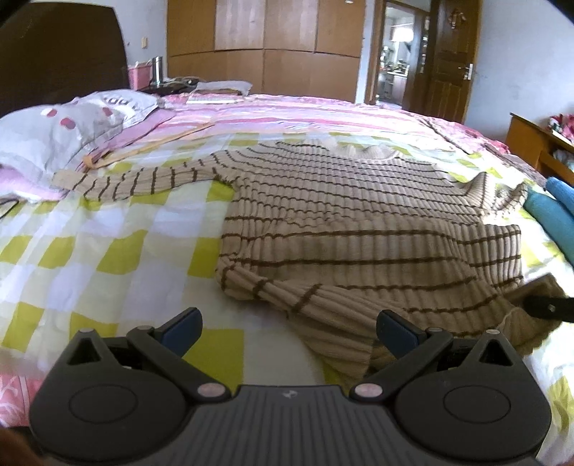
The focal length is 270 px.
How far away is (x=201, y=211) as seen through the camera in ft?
0.995

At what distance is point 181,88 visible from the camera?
4.089 feet

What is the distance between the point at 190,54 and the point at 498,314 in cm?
255.2

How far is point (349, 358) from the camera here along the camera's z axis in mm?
168

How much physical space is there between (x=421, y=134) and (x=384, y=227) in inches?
29.46

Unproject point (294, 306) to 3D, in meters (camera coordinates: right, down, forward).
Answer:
(0.003, 0.040, 0.182)

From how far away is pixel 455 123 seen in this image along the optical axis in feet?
4.119

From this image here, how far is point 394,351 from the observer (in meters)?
0.113

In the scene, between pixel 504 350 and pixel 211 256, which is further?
pixel 211 256

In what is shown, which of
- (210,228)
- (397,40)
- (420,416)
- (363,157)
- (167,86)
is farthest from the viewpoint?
(397,40)

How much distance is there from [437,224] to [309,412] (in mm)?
231

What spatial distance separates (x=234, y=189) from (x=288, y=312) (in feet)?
0.663

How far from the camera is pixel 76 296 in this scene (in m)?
0.196

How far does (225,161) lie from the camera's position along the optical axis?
39.6 centimetres

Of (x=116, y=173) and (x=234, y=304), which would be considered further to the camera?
(x=116, y=173)

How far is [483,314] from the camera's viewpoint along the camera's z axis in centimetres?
18.6

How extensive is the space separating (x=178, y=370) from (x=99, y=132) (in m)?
0.640

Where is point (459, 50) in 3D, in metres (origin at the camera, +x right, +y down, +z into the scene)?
(1.738, -2.039, 1.746)

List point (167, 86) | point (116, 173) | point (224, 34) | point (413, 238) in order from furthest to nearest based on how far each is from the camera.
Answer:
1. point (224, 34)
2. point (167, 86)
3. point (116, 173)
4. point (413, 238)

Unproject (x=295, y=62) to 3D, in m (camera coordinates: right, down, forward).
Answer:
(0.047, -1.593, 1.884)

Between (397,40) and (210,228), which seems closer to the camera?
(210,228)

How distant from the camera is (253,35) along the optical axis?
5.547 ft

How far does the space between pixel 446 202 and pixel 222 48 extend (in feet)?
7.482
